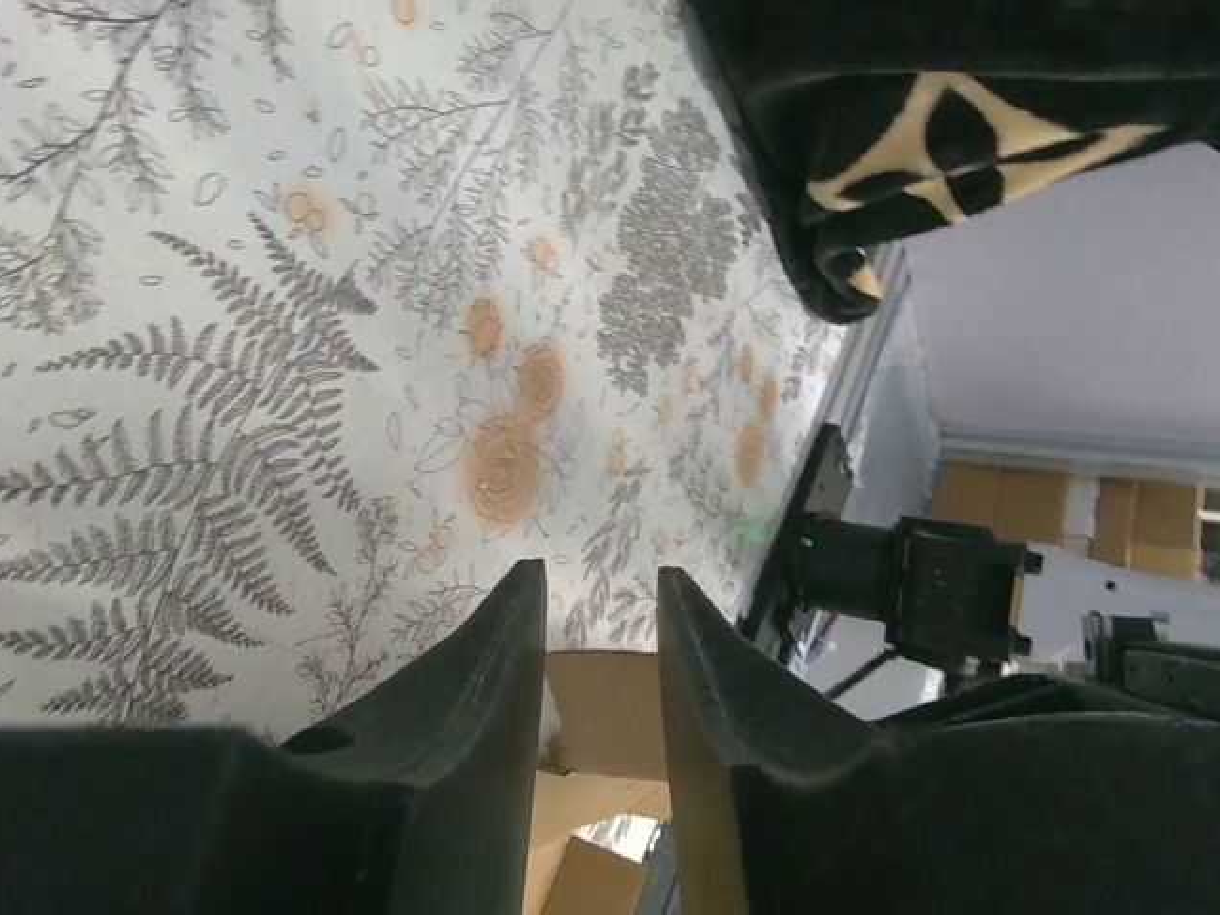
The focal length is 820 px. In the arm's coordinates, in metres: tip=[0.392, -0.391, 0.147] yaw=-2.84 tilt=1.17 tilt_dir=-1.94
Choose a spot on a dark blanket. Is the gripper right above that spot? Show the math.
Dark blanket: pixel (912, 105)
Spot straight below the gripper: (204, 514)
Error right in the picture ≈ 0.291 m
Error up in the picture ≈ 0.175 m
Picture right, in the arm's axes = (cos(yaw), sin(yaw)) = (cos(-2.84), sin(-2.84)) = (-0.955, -0.297)
Picture up, in the arm's axes = (-sin(yaw), cos(yaw)) = (0.297, -0.955)
Move = error right · picture right + error up · picture up = 0.291 · (-0.955, -0.297) + 0.175 · (0.297, -0.955) = (-0.226, -0.254) m
Goal = tip + move = (0.392, -0.391) + (-0.226, -0.254) = (0.166, -0.645) m
Length of the move = √((-0.226)² + (-0.254)²) = 0.340 m
Lined up (within 0.02 m)? 0.340 ≥ 0.02, so no
